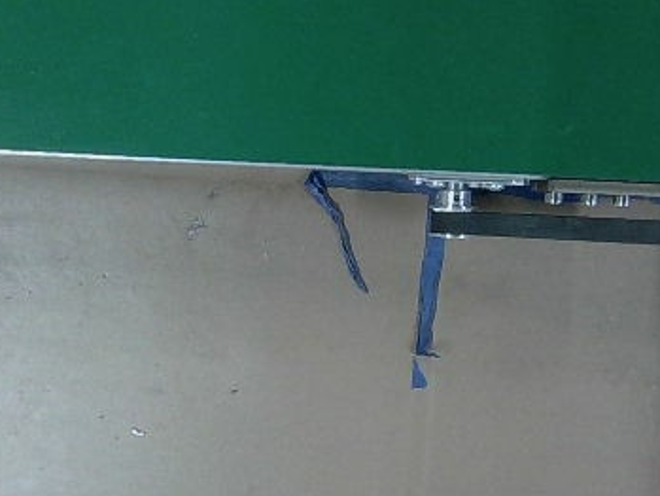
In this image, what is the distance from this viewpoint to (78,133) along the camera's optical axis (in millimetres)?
358

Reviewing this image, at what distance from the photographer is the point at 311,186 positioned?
1.405 feet

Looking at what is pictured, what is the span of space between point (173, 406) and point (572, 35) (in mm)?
252

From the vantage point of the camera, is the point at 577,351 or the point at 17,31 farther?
the point at 577,351

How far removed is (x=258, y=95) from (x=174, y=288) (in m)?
0.119

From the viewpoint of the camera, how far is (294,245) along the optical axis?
43.1 cm

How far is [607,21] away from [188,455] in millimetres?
278

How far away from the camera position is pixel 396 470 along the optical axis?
1.438 feet

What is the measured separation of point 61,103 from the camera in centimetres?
35.8

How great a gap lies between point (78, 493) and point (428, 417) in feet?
0.590

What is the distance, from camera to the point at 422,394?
1.432 feet

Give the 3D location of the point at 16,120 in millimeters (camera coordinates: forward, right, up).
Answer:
(358, -128, 52)

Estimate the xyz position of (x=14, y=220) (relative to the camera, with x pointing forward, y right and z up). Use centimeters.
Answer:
(42.8, -15.5, 1.3)

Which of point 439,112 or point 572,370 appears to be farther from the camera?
point 572,370

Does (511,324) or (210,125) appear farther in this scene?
(511,324)

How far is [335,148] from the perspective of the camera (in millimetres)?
360

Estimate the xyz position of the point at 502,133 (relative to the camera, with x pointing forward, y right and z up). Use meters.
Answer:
(0.362, 0.070, 0.047)

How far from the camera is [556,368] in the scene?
43.7 centimetres

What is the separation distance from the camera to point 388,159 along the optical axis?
0.360 m

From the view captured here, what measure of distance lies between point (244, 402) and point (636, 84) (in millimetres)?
232

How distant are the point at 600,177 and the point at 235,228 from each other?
6.76 inches
